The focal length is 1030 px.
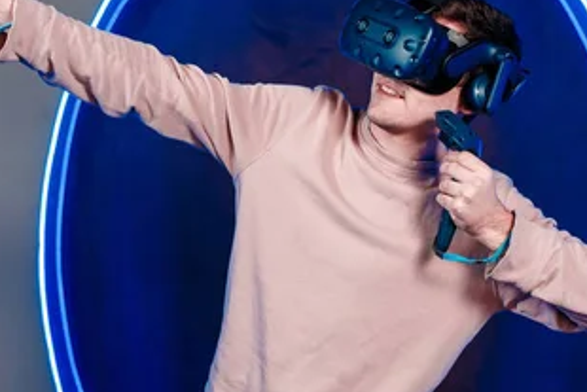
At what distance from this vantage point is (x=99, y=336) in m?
2.41

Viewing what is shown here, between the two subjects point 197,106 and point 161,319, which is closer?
point 197,106

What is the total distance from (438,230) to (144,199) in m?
1.06

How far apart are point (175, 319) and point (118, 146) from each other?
424mm

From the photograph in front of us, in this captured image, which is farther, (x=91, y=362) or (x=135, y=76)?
(x=91, y=362)

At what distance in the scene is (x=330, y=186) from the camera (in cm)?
155

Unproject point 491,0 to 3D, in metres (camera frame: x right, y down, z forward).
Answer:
(0.45, -0.44, 2.35)

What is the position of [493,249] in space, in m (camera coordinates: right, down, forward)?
(0.27, 0.07, 1.41)

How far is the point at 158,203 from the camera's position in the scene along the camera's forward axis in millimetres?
2413

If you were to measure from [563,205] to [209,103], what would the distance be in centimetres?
110

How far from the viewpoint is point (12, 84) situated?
236 cm

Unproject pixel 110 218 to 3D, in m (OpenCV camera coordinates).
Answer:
(-0.42, 0.05, 2.40)

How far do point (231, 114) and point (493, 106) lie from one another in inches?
15.6

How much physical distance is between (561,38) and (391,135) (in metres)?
0.96

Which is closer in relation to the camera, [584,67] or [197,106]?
[197,106]

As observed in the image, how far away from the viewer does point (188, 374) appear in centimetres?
244

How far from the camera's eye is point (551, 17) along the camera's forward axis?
234cm

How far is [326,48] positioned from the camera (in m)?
2.37

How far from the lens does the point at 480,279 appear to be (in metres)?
1.56

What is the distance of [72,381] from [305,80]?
86 centimetres

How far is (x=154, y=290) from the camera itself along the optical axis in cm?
241
